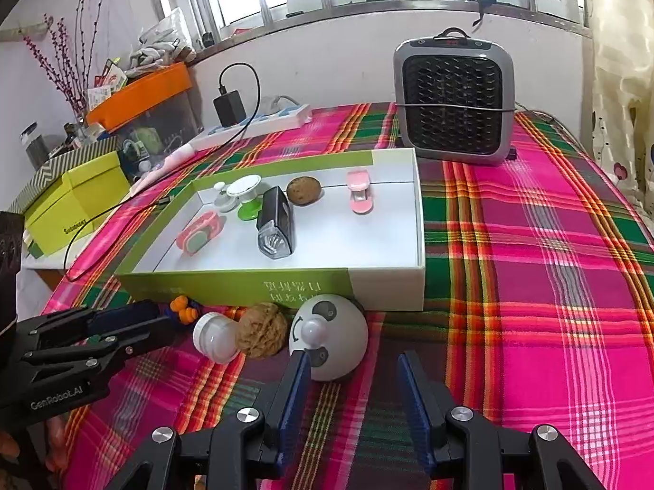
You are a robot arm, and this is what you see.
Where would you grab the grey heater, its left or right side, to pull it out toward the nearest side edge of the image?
right
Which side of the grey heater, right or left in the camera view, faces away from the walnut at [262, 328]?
right
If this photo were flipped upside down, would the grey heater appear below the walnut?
yes
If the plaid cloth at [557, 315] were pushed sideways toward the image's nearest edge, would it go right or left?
right
